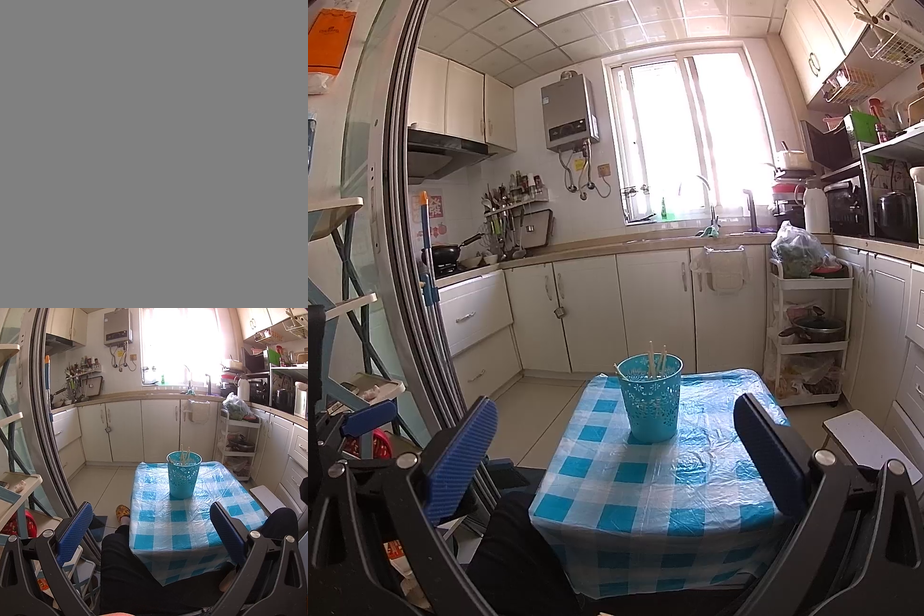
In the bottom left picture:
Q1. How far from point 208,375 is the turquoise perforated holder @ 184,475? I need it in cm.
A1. They're about 150.3 cm apart.

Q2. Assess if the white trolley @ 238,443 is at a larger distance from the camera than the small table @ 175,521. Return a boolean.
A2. true

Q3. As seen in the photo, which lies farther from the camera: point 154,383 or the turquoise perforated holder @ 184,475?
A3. Point 154,383 lies farther out.

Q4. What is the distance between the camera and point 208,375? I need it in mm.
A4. Close to 1412 mm.

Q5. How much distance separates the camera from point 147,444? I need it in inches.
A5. Maybe 58.8 in.

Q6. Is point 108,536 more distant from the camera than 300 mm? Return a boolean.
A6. true

